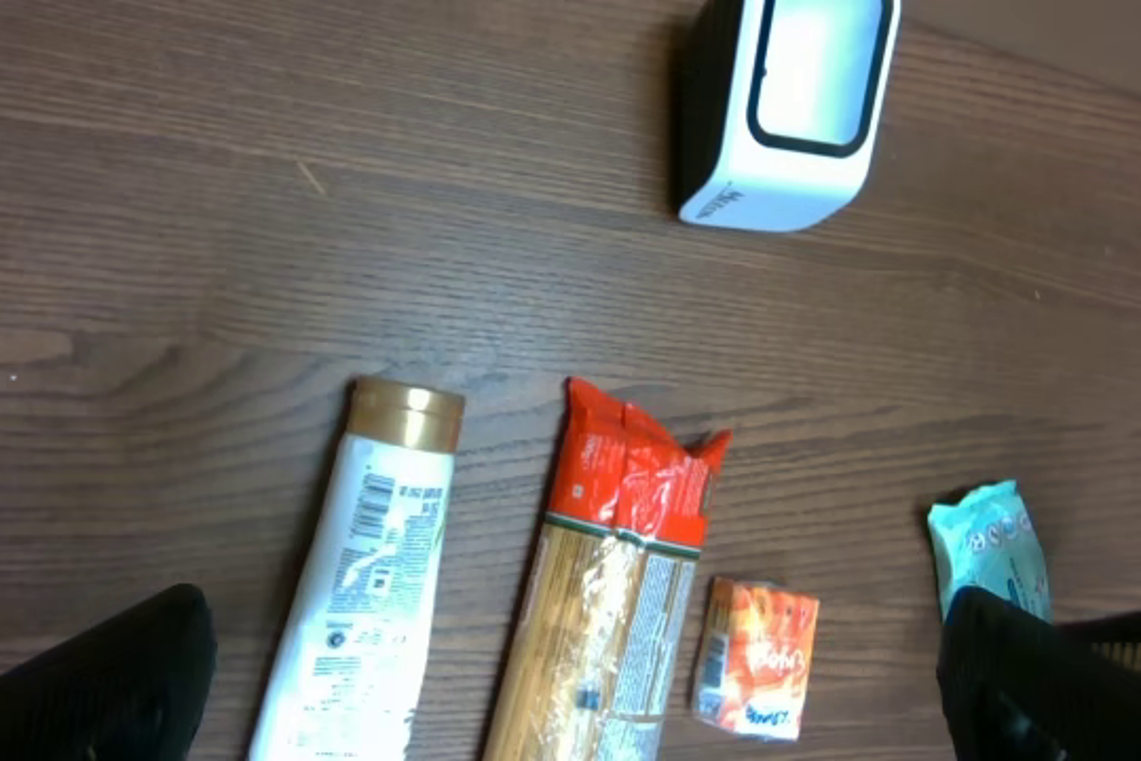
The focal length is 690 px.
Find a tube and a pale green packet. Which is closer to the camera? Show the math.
Tube: pixel (341, 698), depth ≈ 28.5 cm
Pale green packet: pixel (989, 552), depth ≈ 44.2 cm
Depths: 28.5 < 44.2
Closer: tube
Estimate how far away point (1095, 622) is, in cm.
34.1
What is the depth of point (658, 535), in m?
0.329
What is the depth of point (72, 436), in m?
0.283
